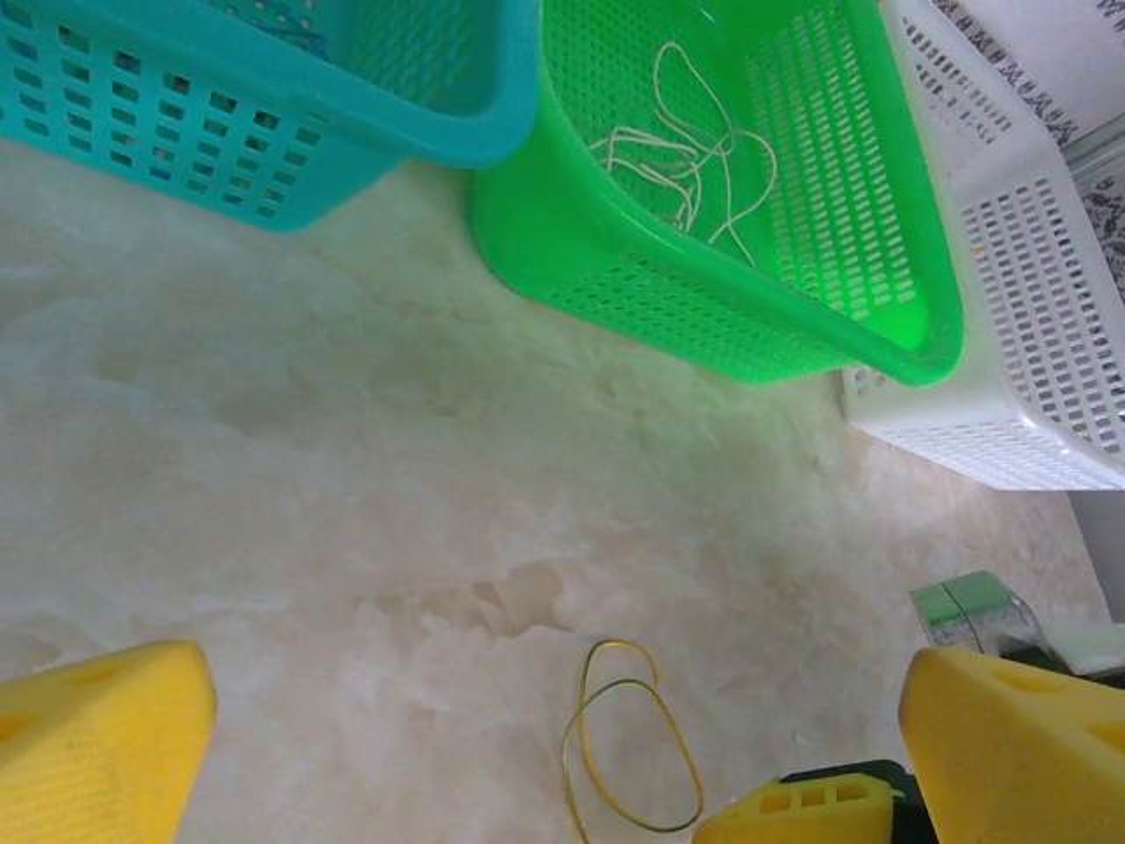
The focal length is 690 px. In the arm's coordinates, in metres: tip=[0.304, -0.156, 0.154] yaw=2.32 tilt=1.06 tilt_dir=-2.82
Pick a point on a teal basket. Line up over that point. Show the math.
Teal basket: at (188, 122)
Going straight down, the gripper lands at: (263, 724)
Gap right in the image ≈ -0.062 m
Gap up in the image ≈ 0.141 m
Image right, in the arm's axes = (cos(yaw), sin(yaw)) = (cos(2.32), sin(2.32)) = (-0.681, 0.732)
Image up, in the arm's axes = (-sin(yaw), cos(yaw)) = (-0.732, -0.681)
Move = gap right * image right + gap up * image up = -0.062 * (-0.681, 0.732) + 0.141 * (-0.732, -0.681) = (-0.061, -0.141) m
Goal = tip + move = (0.304, -0.156) + (-0.061, -0.141) = (0.243, -0.297) m
Length of the move = sqrt((-0.061)^2 + (-0.141)^2) = 0.154 m
Lined up before the move (within 0.02 m)? 0.154 >= 0.02, so no
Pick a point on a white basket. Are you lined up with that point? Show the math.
White basket: at (1025, 417)
Going straight down, the gripper lands at: (263, 724)
Gap right in the image ≈ 0.297 m
Gap up in the image ≈ 0.142 m
Image right, in the arm's axes = (cos(yaw), sin(yaw)) = (cos(2.32), sin(2.32)) = (-0.681, 0.732)
Image up, in the arm's axes = (-sin(yaw), cos(yaw)) = (-0.732, -0.681)
Move = gap right * image right + gap up * image up = 0.297 * (-0.681, 0.732) + 0.142 * (-0.732, -0.681) = (-0.306, 0.121) m
Goal = tip + move = (0.304, -0.156) + (-0.306, 0.121) = (-0.002, -0.035) m
Length of the move = sqrt((-0.306)^2 + 0.121^2) = 0.329 m
Lined up (within 0.02 m)? 0.329 >= 0.02, so no
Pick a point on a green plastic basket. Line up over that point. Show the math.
Green plastic basket: at (853, 282)
Going straight down, the gripper lands at: (263, 724)
Gap right in the image ≈ 0.256 m
Gap up in the image ≈ 0.232 m
Image right, in the arm's axes = (cos(yaw), sin(yaw)) = (cos(2.32), sin(2.32)) = (-0.681, 0.732)
Image up, in the arm's axes = (-sin(yaw), cos(yaw)) = (-0.732, -0.681)
Move = gap right * image right + gap up * image up = 0.256 * (-0.681, 0.732) + 0.232 * (-0.732, -0.681) = (-0.344, 0.029) m
Goal = tip + move = (0.304, -0.156) + (-0.344, 0.029) = (-0.040, -0.127) m
Length of the move = sqrt((-0.344)^2 + 0.029^2) = 0.345 m
Lined up before the move (within 0.02 m)? 0.345 >= 0.02, so no
